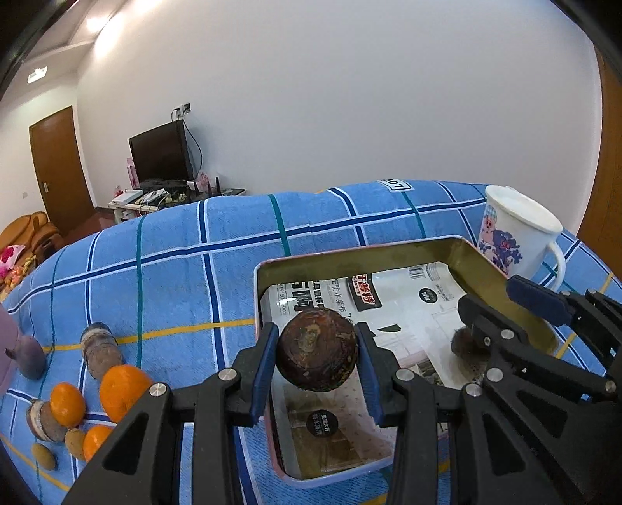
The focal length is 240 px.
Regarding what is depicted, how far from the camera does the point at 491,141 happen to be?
29.42 inches

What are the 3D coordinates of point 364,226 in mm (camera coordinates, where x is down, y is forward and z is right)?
(-42, 239, 53)

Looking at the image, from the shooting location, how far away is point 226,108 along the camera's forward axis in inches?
45.03

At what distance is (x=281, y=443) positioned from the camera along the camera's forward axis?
0.111m

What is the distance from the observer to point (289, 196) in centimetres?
25.0

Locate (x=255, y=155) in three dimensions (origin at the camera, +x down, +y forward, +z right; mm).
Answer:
(-666, 1275, -344)

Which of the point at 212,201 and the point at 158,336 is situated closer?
the point at 158,336

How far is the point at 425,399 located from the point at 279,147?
1.352 metres

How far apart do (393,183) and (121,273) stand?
0.330 m

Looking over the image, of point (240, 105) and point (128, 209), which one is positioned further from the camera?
point (128, 209)

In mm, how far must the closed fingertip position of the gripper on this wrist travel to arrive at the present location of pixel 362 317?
71

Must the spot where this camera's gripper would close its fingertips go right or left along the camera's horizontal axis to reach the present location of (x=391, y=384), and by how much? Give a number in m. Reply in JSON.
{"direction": "right", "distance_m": 0.028}

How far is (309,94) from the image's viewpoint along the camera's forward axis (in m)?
0.962

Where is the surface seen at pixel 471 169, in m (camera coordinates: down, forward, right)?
(-0.461, 0.874, 0.743)

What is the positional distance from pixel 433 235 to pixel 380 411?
0.234 meters

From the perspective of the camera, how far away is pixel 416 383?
0.233 ft

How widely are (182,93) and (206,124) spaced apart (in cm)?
36.7

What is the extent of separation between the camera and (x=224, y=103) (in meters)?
1.123

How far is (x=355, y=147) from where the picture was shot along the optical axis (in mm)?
1053

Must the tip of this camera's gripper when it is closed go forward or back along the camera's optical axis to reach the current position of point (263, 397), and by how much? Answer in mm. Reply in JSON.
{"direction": "back", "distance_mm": 53}

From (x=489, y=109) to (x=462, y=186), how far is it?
2.915 feet

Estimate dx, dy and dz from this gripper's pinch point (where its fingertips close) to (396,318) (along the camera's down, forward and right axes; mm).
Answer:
(7, 56, 69)

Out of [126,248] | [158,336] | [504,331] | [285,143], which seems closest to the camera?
[504,331]

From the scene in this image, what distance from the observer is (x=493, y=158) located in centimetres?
78.9

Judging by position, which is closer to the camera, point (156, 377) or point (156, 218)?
point (156, 377)

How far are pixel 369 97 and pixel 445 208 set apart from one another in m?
0.943

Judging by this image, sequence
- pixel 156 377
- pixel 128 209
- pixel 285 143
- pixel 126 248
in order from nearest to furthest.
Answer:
pixel 156 377
pixel 126 248
pixel 285 143
pixel 128 209
